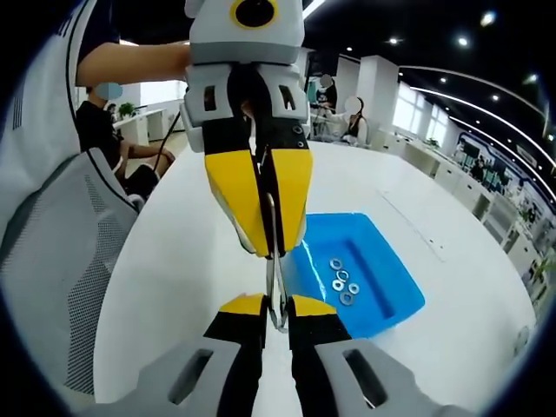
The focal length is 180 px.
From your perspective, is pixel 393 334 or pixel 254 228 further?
pixel 393 334

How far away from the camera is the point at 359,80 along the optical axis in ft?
10.610

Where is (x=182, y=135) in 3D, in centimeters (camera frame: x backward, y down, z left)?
(-344.5, -171.9, 215.2)

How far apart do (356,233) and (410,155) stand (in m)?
3.022

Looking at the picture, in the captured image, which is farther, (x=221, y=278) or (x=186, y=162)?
(x=186, y=162)

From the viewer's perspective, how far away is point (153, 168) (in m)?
0.715

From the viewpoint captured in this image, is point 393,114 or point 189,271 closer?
point 189,271

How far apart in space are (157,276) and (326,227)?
24.1 centimetres

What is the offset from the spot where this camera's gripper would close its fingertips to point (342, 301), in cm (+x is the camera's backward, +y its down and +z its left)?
(-6.8, 4.4, -7.2)

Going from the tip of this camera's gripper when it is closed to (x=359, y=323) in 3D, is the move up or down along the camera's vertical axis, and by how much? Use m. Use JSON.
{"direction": "down", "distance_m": 0.067}

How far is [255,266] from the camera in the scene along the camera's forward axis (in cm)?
23.0

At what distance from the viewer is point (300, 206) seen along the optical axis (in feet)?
0.269

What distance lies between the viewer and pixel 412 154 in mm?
2295

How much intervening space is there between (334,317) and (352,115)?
7.616 feet

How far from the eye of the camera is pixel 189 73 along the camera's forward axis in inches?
3.34

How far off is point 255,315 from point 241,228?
44 mm

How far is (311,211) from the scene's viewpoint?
0.345 m

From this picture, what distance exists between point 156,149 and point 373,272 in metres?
1.085

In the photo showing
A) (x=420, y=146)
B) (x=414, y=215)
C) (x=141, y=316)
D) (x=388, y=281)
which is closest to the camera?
(x=141, y=316)

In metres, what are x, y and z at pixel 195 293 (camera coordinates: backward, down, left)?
(-0.184, 0.093, 0.097)

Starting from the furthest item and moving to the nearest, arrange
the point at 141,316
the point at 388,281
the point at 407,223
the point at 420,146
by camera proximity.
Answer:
the point at 420,146
the point at 407,223
the point at 388,281
the point at 141,316

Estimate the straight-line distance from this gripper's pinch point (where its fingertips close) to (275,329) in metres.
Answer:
0.072

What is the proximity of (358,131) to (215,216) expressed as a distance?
7.233 feet

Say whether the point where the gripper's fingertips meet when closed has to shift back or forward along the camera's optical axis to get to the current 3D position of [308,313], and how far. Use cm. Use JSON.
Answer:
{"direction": "back", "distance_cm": 4.4}

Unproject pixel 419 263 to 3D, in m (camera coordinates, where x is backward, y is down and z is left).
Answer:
(-0.254, 0.092, -0.254)

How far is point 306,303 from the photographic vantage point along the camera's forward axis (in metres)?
0.090

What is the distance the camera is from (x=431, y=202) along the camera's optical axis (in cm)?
48.0
